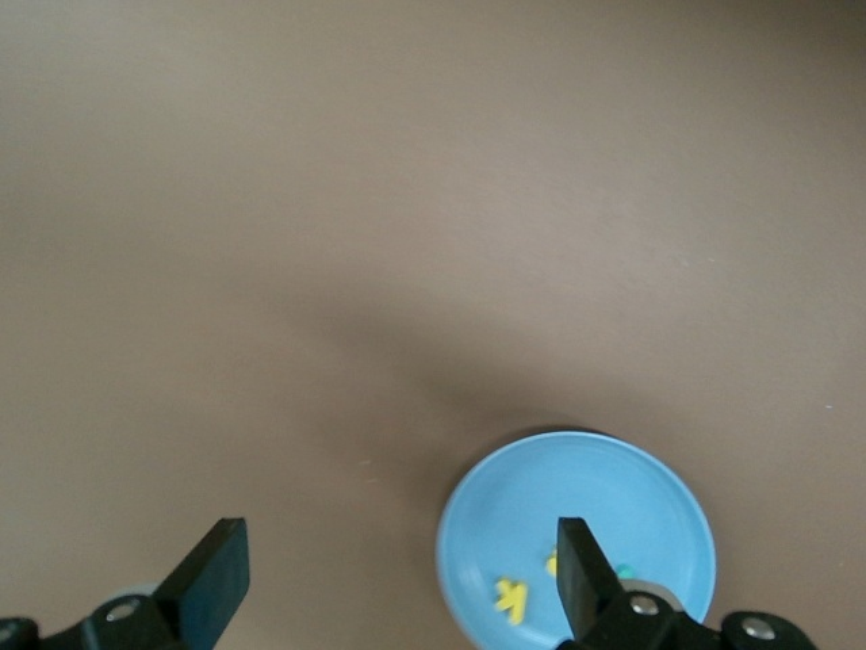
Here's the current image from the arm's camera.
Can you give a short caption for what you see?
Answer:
A robot gripper reaches over a blue plate holding small colourful pieces.
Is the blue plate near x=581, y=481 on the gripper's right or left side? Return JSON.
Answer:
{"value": "right"}
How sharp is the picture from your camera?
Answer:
It is somewhat soft and slightly blurry, with little fine detail.
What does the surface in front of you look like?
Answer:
It is a plain, smooth brownish-beige surface that is mostly empty.
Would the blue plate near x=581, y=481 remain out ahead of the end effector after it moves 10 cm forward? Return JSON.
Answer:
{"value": true}
